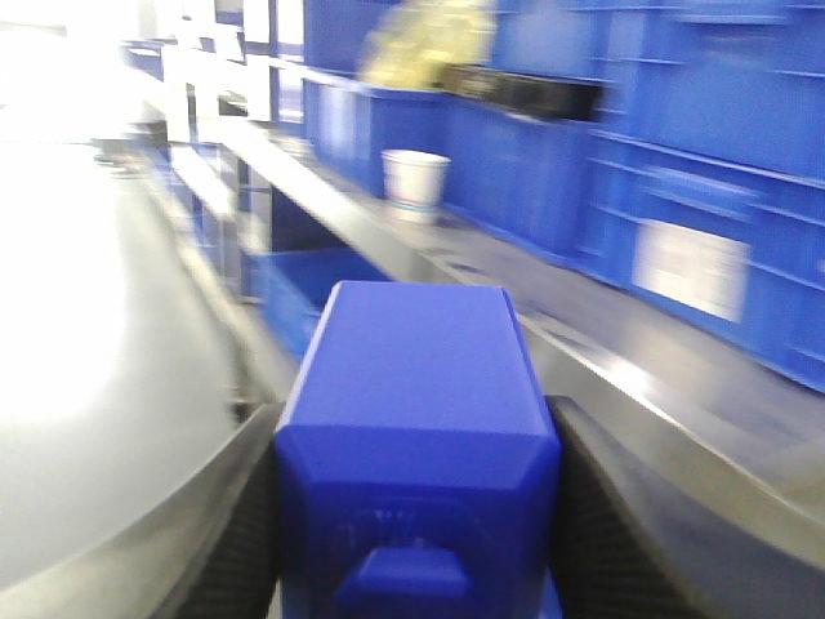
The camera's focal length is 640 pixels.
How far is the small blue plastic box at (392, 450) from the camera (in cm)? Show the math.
Actual size ≈ 4.4 cm
Edges: (276, 450), (560, 450)
Size in pixels = 560 - 276 = 284 px
Depth = focal length × actual size / size in pixels = 640 × 4.4 / 284 = 9.9 cm
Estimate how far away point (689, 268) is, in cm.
67.1
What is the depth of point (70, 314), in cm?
290.3
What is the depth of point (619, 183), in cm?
75.2
